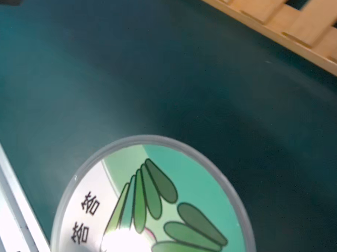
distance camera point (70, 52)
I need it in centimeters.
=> 24.8 centimeters.
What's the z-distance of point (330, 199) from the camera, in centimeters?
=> 16.1 centimeters.
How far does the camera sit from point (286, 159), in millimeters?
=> 173 millimeters.
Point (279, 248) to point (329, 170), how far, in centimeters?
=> 5.3 centimeters.
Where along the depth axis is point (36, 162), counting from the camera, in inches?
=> 8.7 inches.
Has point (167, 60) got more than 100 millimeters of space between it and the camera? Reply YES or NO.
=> YES.
